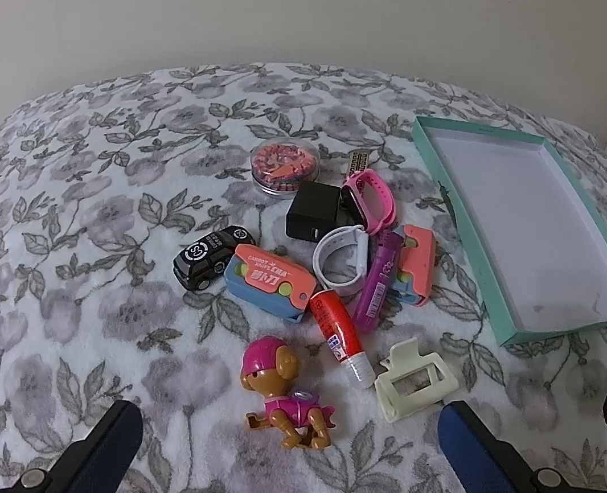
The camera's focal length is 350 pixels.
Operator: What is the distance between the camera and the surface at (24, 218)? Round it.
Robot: 13 in
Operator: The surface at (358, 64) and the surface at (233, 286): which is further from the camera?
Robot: The surface at (358, 64)
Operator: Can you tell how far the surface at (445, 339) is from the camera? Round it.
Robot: 10 in
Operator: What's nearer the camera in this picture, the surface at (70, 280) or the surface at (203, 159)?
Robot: The surface at (70, 280)
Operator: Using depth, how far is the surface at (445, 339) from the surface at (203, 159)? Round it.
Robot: 12 in
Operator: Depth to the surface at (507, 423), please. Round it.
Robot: 8 in
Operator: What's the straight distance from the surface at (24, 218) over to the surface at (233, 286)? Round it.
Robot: 12 in
